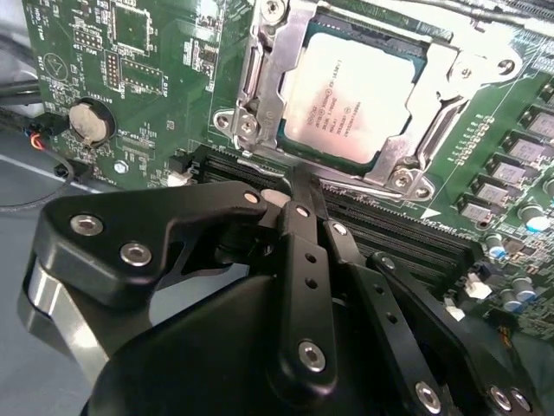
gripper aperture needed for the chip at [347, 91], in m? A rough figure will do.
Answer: I'd estimate 0.05 m.
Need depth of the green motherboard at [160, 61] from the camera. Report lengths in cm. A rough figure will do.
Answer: The camera is 15 cm from the green motherboard at [160, 61].
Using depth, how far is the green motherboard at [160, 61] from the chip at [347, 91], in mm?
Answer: About 81 mm.
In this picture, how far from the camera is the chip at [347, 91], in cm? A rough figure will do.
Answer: Approximately 13 cm.
